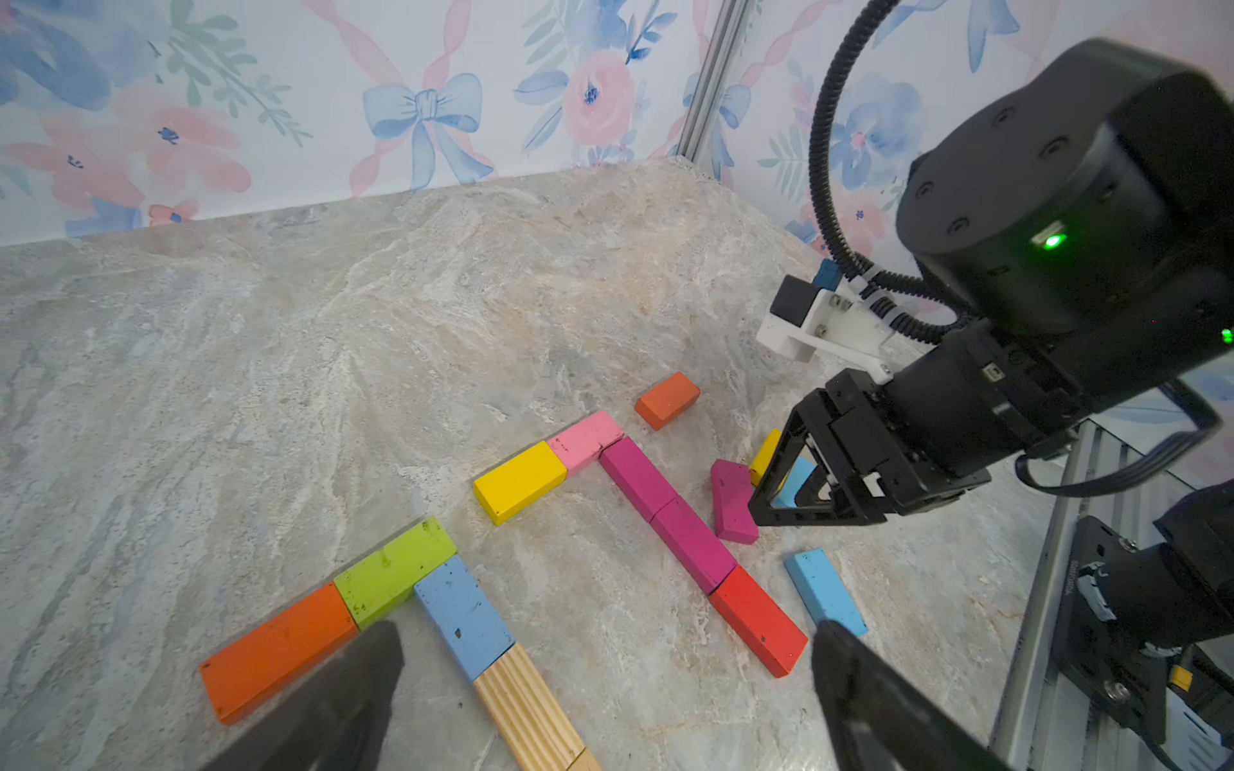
1. Estimate the actual length of the blue block at x=469, y=622. Give it in cm. Number only.
5.9
2. Length of the straight line joining the blue block at x=469, y=622 and the magenta block at x=730, y=475, in cm? Number only.
21.7
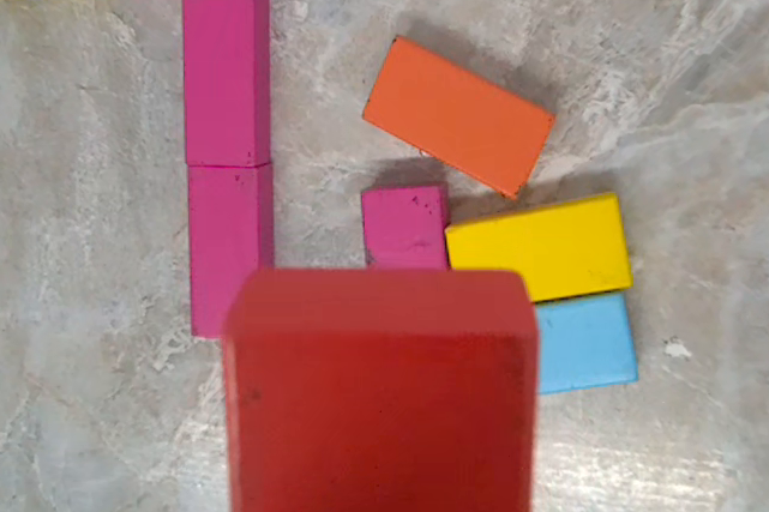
3. Estimate the actual length of the orange block at x=444, y=109. Give it in cm. Number only.
6.0
4. Length of the straight line joining the pink block at x=228, y=199 and the red block at x=379, y=368, in cm? Number only.
23.4
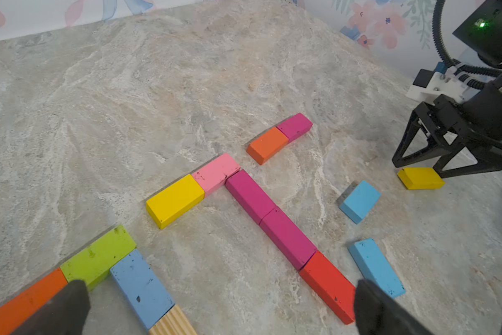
5. Estimate the actual length of the yellow block at x=179, y=197. Give it in cm. Number only.
6.2
6. Length of the straight line joining the small orange block at x=273, y=140 and the yellow block at x=179, y=197, in cm? Number only.
16.0
